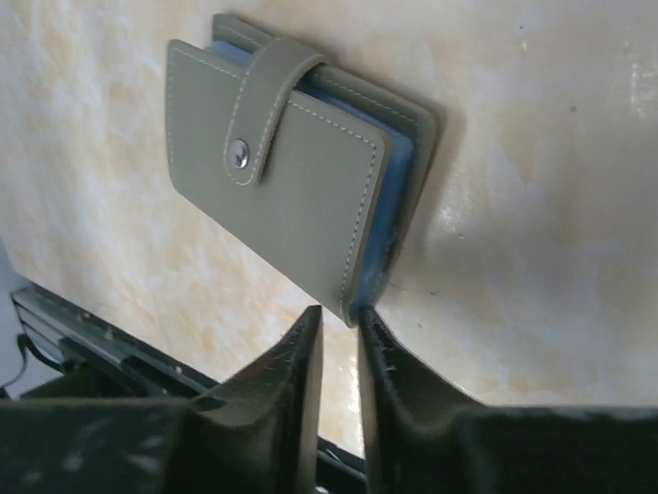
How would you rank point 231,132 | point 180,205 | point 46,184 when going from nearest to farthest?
1. point 231,132
2. point 180,205
3. point 46,184

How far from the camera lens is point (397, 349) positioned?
0.101 metres

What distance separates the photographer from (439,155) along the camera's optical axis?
5.23 inches

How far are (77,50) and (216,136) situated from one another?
0.570 ft

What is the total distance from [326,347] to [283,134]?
0.098 m

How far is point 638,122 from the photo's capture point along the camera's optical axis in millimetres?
96

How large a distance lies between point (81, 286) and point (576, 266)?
42.6cm

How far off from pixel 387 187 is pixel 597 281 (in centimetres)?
6.1

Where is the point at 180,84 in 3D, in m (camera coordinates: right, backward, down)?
(-0.056, -0.174, -0.061)

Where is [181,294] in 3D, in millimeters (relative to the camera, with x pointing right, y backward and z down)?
(-90, -283, 29)

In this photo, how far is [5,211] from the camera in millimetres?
531

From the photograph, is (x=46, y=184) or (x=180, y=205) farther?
(x=46, y=184)

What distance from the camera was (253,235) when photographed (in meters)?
0.170

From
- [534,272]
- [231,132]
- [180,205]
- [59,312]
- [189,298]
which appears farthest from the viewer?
[59,312]

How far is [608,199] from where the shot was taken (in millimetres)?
105

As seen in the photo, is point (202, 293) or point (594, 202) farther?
point (202, 293)

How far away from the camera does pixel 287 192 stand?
0.149 m

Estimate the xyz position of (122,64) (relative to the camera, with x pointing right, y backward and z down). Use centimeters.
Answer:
(-10.9, -24.5, -9.7)

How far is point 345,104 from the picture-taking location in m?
0.140

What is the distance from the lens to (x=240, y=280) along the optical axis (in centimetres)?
23.1

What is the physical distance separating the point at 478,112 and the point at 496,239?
1.42 inches

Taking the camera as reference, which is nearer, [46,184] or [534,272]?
[534,272]

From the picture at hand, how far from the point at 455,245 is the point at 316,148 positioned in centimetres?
5.2
